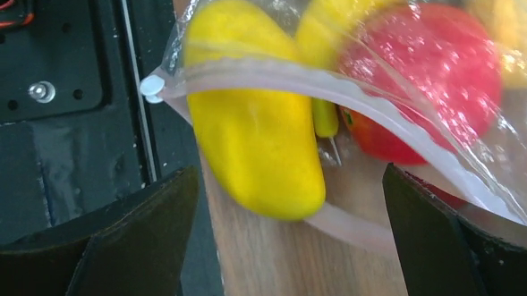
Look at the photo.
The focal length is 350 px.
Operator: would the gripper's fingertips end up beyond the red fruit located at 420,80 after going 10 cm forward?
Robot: yes
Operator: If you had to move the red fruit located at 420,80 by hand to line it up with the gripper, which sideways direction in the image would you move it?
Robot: left
